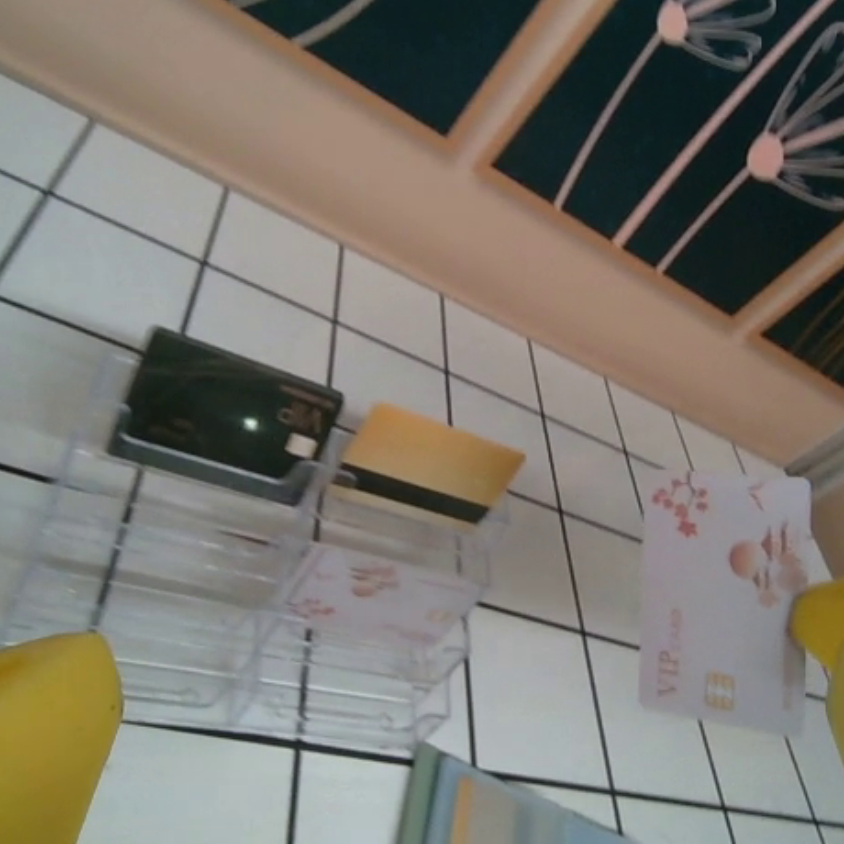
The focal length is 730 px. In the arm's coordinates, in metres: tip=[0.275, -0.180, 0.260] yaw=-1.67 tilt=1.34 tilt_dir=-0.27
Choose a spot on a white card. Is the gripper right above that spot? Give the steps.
White card: at (725, 597)
Where the gripper would land: below the image
Error right in the image ≈ 0.137 m
Error up in the image ≈ 0.086 m
Image right, in the arm's axes = (cos(yaw), sin(yaw)) = (cos(-1.67), sin(-1.67)) = (-0.099, -0.995)
Image up, in the arm's axes = (-sin(yaw), cos(yaw)) = (0.995, -0.099)
Move = error right · image right + error up · image up = 0.137 · (-0.099, -0.995) + 0.086 · (0.995, -0.099) = (0.072, -0.145) m
Target = tip + move = (0.275, -0.180) + (0.072, -0.145) = (0.347, -0.325) m
Distance to move = √(0.072² + (-0.145)²) = 0.162 m
Lined up (within 0.02 m)? 0.162 ≥ 0.02, so no
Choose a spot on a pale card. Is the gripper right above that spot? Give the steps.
Pale card: at (362, 589)
Where the gripper would land: below the image
Error right in the image ≈ 0.076 m
Error up in the image ≈ 0.141 m
Image right, in the arm's axes = (cos(yaw), sin(yaw)) = (cos(-1.67), sin(-1.67)) = (-0.099, -0.995)
Image up, in the arm's axes = (-sin(yaw), cos(yaw)) = (0.995, -0.099)
Move = error right · image right + error up · image up = 0.076 · (-0.099, -0.995) + 0.141 · (0.995, -0.099) = (0.133, -0.090) m
Target = tip + move = (0.275, -0.180) + (0.133, -0.090) = (0.408, -0.270) m
Distance to move = √(0.133² + (-0.090)²) = 0.161 m
Lined up (within 0.02 m)? 0.161 ≥ 0.02, so no
